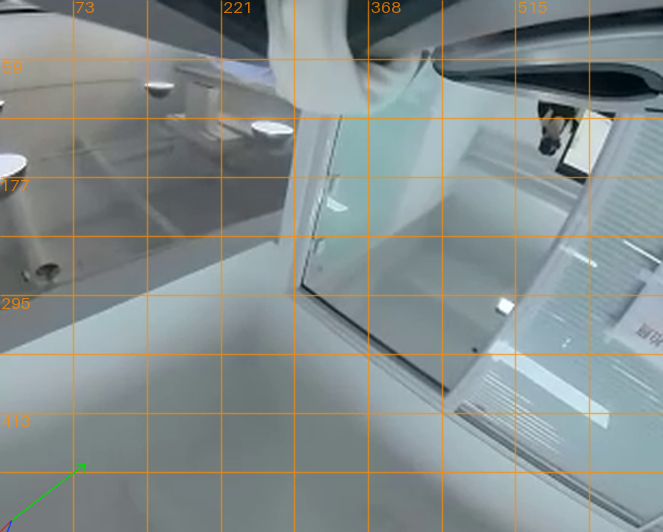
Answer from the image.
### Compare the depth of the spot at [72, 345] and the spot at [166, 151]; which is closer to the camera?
The spot at [72, 345]

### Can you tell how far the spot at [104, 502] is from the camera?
1.47 m

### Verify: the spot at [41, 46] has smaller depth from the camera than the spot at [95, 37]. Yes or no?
Yes

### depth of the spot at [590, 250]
0.82 m

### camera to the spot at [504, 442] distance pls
1.17 m

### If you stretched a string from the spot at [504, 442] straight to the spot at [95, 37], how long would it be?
6.43 m

